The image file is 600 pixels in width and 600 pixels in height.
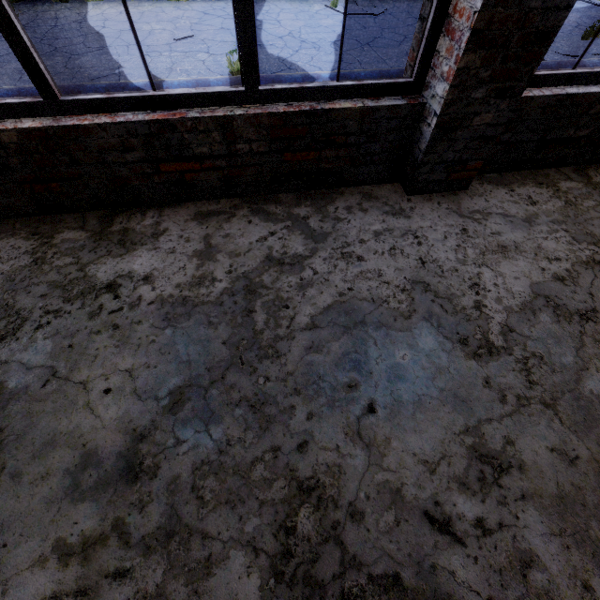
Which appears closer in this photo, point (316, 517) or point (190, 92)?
point (316, 517)

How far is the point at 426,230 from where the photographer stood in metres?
2.52

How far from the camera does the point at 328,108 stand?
2186mm

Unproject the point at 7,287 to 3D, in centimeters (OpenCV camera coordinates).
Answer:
(-206, -9, 212)

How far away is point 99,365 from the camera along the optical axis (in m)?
1.83

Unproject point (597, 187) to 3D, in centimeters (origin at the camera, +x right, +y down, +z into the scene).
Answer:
(286, -108, 289)

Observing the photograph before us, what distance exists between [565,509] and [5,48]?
12433mm

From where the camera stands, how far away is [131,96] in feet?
6.61

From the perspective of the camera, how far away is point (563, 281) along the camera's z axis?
2.26 meters

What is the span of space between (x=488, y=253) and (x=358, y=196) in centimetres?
118

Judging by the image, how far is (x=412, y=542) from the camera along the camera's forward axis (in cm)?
140

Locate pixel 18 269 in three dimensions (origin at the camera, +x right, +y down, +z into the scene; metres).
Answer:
(-2.07, -0.22, 2.20)

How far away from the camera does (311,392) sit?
5.80ft

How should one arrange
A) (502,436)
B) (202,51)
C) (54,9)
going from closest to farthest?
(502,436), (202,51), (54,9)

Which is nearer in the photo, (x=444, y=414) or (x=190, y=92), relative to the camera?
(x=444, y=414)

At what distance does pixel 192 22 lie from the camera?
8.52 metres

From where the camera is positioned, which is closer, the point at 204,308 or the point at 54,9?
the point at 204,308

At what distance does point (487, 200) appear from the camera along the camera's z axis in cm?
275

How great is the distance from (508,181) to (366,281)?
1.97 metres

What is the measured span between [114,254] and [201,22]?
9.82m

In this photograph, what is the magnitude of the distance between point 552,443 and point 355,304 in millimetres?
1335

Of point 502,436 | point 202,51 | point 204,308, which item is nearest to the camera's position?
point 502,436

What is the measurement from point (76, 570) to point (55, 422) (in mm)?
709
